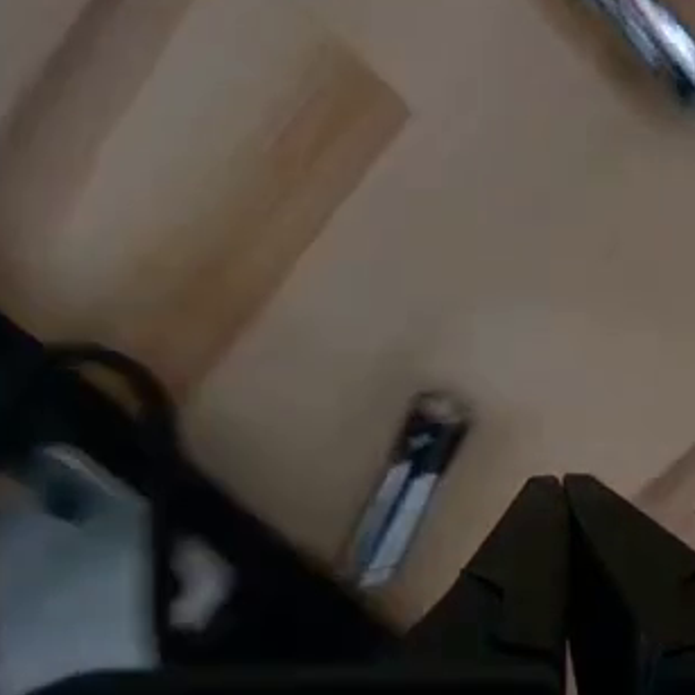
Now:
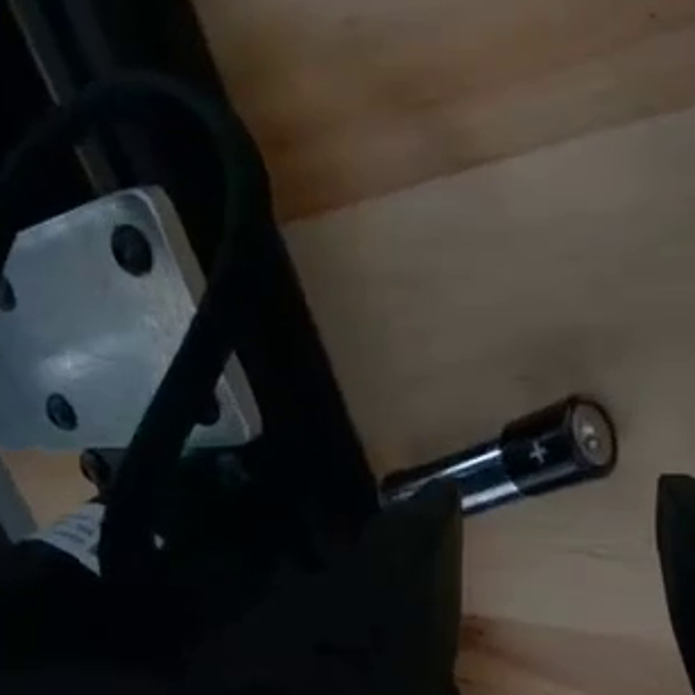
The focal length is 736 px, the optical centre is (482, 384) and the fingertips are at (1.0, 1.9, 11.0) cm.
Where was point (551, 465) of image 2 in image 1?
[437, 438]
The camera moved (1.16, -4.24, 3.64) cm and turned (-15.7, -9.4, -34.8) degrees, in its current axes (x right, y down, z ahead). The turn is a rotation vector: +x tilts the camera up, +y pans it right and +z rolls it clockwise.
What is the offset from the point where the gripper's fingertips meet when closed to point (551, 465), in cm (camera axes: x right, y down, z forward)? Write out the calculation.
Same point in image 1: (437, 438)
Lens distortion: small
Corrected for the turn = (437, 438) rotated by (15.7, 9.4, 34.8) degrees = (589, 246)
Parallax in y = 246 - 465 = -219 px
Pixels from centre = 246 - 384 = -138 px
Depth = (focal length * move down - pixels from centre * move ahead) / parallax = (736 * (-4.24) - (-138) * 3.64) / (-219) = (-3120.64 - (-502.32)) / (-219) = -2618.32 / (-219) = 12.0 cm
Right of the camera = (x - centre x) * depth / focal length = (551 - 482) * 12.0 / 736 = 1.1 cm
Down from the camera = (y - centre y) * depth / focal length = (465 - 384) * 12.0 / 736 = 1.3 cm
Offset = (right, down, depth) - fingertips = (1.1, 1.3, 12.0) - (1.0, 1.9, 11.0) = (0.1, -0.6, 1.0) cm
Would closing now pinch that exact spot? maybe
